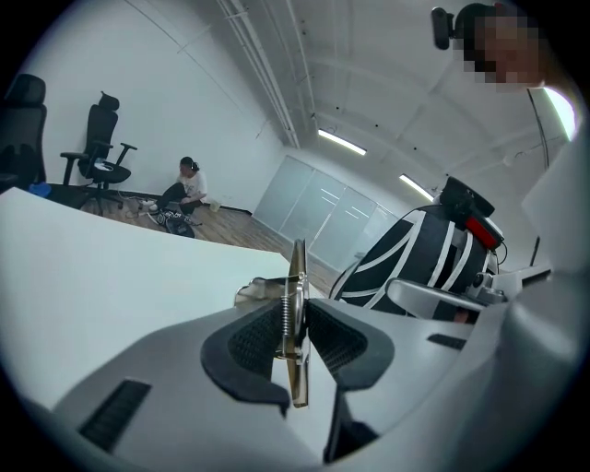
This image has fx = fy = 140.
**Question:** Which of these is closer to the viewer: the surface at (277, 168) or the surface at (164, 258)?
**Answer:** the surface at (164, 258)

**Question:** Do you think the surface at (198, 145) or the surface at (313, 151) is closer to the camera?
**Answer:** the surface at (198, 145)

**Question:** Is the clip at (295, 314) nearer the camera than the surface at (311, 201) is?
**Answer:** yes

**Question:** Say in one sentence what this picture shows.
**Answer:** A wide-angle view shows a gripper holding a small spring clip in a bright white room with office chairs and two people.

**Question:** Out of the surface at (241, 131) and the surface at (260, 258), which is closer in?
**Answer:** the surface at (260, 258)

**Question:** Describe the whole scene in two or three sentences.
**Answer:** A gripper with dark pads holds a shiny clip with a metal spring beside a white table. Behind it is a white-walled room with a wood-look floor, black office chairs, and a person sitting low near the wall. Another person with a blurred-out face and a device on their head is at the upper right, near a black item with white stripes.

